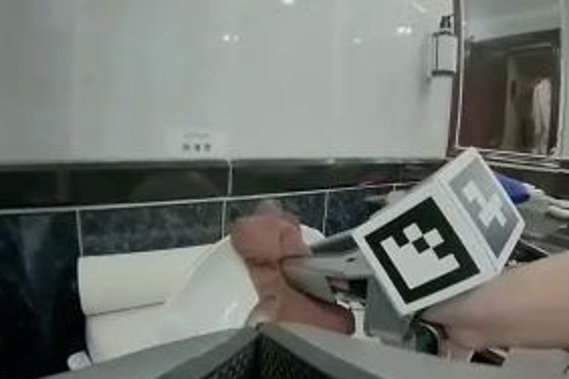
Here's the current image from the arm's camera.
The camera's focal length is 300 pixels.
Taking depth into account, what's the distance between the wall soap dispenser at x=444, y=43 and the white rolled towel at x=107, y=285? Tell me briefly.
Around 892 millimeters.
